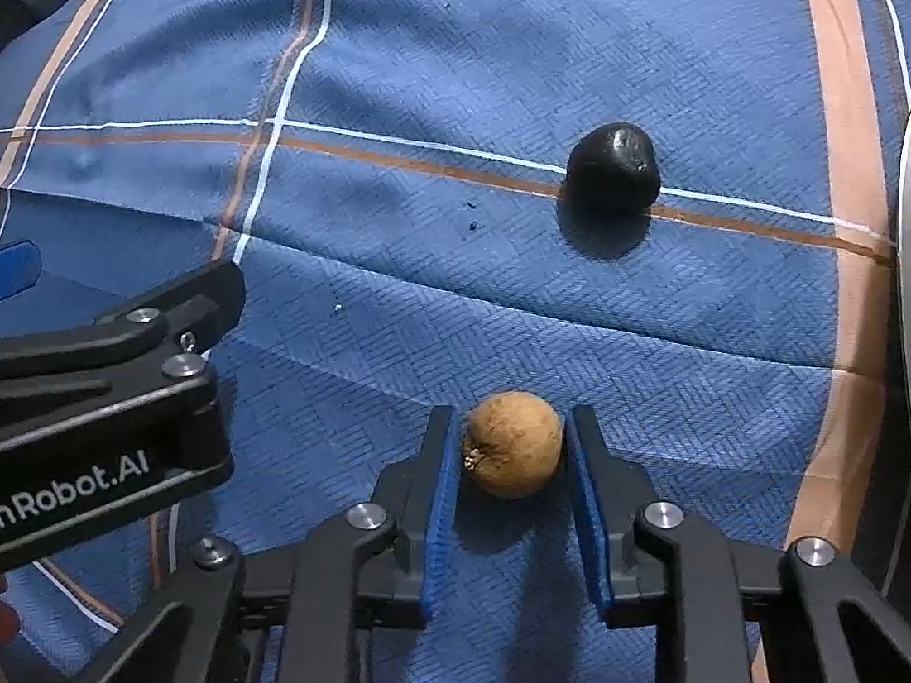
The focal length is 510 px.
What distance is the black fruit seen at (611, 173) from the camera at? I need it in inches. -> 5.2 inches.
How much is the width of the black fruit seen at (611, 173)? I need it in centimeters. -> 2.6 centimeters.
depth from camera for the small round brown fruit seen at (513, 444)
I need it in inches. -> 4.5 inches.
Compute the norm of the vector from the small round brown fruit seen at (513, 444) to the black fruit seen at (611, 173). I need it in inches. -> 2.9 inches.
